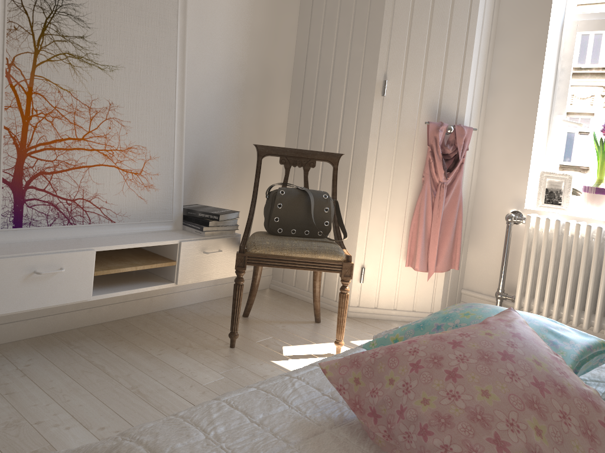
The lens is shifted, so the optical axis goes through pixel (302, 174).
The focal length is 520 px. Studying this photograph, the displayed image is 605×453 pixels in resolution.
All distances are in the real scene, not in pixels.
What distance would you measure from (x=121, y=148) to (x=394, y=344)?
175cm

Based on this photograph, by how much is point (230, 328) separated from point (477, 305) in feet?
4.72

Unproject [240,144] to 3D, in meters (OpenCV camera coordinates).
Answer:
(-0.35, -0.17, 2.94)

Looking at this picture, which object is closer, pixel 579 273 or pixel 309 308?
pixel 579 273

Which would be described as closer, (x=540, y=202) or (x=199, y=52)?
(x=199, y=52)

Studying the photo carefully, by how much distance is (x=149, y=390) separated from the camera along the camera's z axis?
6.04 ft

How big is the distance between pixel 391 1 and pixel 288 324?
178 centimetres

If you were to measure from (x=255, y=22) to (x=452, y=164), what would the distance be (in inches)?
52.8

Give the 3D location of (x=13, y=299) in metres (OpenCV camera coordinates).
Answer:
(-0.98, 0.43, 1.77)

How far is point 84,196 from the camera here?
2.13 metres

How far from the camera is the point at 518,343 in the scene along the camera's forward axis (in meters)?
0.76

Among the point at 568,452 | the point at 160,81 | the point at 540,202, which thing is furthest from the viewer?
the point at 540,202

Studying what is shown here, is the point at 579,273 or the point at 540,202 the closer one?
the point at 579,273

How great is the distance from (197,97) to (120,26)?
0.55 metres

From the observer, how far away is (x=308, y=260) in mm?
2298

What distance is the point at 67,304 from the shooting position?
1.93m

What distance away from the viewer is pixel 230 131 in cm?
287

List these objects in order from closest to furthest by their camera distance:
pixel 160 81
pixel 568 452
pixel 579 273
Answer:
1. pixel 568 452
2. pixel 160 81
3. pixel 579 273

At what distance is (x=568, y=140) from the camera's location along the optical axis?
3020mm

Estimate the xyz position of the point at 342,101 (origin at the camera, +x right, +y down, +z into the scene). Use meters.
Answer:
(0.23, -0.41, 2.95)

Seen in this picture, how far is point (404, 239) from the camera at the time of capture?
2.89m

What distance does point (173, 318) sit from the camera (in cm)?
255

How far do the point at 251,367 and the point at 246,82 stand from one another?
1.53 metres
